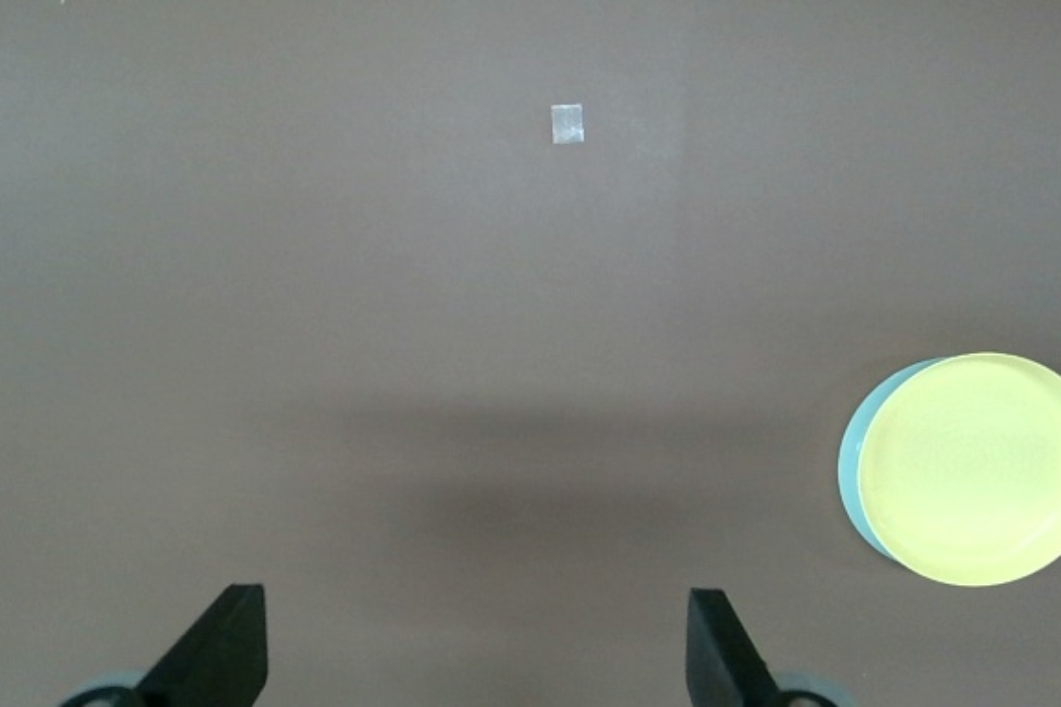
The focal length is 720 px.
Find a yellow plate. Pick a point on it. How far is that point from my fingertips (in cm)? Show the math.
Where the fingertips would meet: pixel (478, 603), depth: about 16.4 cm
Yellow plate: pixel (982, 453), depth: about 54.1 cm
Ahead = object depth - fingertip depth = 54.1 - 16.4 = 37.7 cm
Right of the fingertips: about 36.1 cm
Down from the fingertips: about 3.0 cm
Straight-line distance = sqrt(ahead^2 + right^2 + down^2) = sqrt(37.7^2 + 36.1^2 + 3.0^2) = 52.3 cm
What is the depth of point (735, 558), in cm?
58.4
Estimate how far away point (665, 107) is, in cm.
54.9
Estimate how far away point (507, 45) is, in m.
0.548
